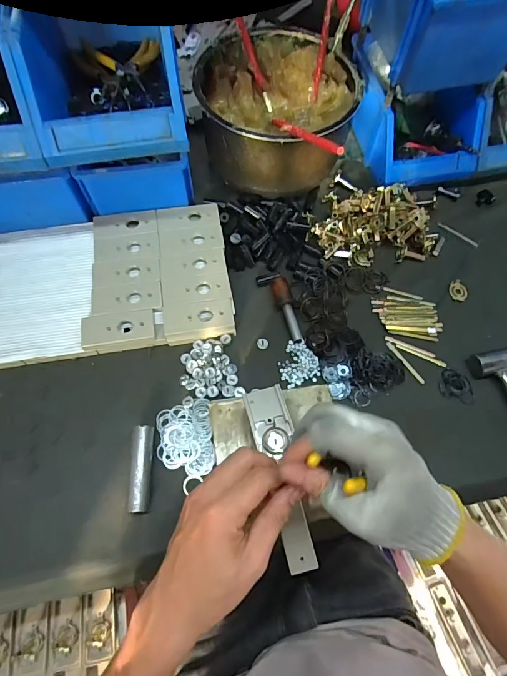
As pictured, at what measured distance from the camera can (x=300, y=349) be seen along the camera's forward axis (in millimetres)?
516

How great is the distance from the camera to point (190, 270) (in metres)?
0.54

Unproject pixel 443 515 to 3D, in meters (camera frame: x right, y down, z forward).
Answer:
(0.143, 0.134, 0.289)

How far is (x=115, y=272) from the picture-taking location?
53.5cm

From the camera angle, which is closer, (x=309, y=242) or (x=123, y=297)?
(x=123, y=297)

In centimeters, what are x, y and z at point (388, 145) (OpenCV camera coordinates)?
(20.2, -28.9, 57.3)

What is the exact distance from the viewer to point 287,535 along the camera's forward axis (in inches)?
15.76

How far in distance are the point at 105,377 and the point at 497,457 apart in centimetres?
50.3

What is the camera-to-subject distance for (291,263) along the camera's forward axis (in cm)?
57.3

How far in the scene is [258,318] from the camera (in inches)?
21.25

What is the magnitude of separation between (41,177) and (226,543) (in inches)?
19.16

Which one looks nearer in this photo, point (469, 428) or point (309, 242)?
point (469, 428)

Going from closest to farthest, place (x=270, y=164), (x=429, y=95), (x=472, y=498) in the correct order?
1. (x=472, y=498)
2. (x=270, y=164)
3. (x=429, y=95)

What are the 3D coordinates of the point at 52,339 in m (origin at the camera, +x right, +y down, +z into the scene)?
(-0.267, 0.002, 0.508)

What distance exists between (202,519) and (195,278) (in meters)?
0.33

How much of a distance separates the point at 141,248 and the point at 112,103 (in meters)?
0.18

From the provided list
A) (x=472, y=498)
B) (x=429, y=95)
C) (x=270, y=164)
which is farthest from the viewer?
(x=429, y=95)

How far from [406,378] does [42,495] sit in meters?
0.46

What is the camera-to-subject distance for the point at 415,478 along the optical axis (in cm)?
27.5

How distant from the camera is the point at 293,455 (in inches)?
11.59

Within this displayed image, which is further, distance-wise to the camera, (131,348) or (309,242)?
(309,242)

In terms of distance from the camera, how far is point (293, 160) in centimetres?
53.8

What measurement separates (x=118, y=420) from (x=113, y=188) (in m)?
0.32
